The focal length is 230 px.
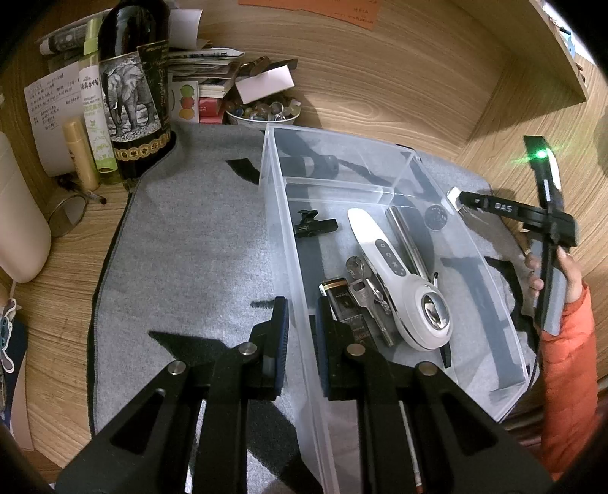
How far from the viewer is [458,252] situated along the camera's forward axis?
0.17 m

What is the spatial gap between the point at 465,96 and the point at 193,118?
0.51m

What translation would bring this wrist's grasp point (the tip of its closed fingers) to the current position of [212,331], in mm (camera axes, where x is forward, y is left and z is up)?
(15, 64, -25)

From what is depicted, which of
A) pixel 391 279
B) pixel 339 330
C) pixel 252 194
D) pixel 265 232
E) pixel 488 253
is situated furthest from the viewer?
pixel 488 253

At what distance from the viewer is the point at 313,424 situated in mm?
72

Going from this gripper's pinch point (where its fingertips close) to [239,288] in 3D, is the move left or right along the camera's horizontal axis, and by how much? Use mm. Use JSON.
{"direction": "left", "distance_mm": 49}

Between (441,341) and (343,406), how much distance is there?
0.09 meters

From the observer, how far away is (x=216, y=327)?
0.485ft

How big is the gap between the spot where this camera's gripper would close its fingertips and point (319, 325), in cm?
3.3

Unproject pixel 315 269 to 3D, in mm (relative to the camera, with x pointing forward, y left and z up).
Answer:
(196, -9, -20)

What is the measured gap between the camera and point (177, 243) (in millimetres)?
179

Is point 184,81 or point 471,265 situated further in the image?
point 184,81

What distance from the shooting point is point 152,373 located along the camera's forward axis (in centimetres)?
11.5

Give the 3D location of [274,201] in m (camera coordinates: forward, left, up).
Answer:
(0.145, 0.019, 0.028)

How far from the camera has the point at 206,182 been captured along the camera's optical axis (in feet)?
0.74

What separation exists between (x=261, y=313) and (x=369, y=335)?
8.0 centimetres

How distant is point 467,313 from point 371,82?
1.244ft

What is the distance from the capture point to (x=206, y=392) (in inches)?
2.46

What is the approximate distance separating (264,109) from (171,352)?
28.7cm

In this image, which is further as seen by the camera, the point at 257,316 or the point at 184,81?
the point at 184,81

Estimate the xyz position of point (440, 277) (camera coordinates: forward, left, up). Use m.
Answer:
(0.196, -0.130, -0.031)

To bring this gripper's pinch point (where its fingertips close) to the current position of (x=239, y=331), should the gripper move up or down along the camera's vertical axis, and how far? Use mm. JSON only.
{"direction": "down", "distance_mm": 25}

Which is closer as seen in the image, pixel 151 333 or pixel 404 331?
pixel 151 333

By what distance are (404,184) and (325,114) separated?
21.9cm

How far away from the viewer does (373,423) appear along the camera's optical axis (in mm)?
45

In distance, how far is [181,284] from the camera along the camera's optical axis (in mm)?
159

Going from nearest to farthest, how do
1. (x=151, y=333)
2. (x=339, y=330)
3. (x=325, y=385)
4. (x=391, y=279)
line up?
1. (x=325, y=385)
2. (x=339, y=330)
3. (x=151, y=333)
4. (x=391, y=279)
